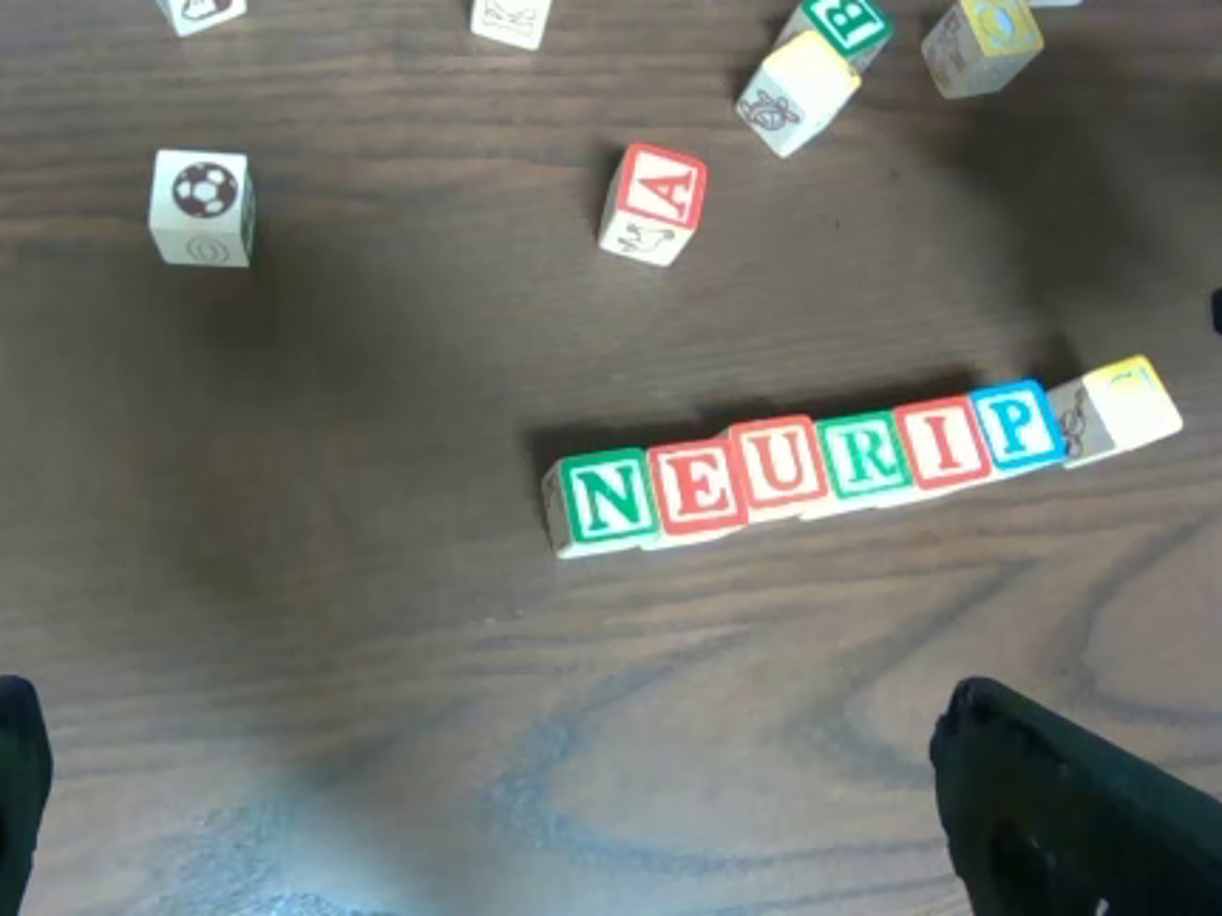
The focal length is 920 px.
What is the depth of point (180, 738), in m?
0.288
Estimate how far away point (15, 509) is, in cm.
30.2
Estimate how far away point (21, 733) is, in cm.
9.4
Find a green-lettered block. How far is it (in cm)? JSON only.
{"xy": [599, 489], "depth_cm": 29.7}
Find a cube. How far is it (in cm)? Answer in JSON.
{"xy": [202, 197], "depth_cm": 30.8}
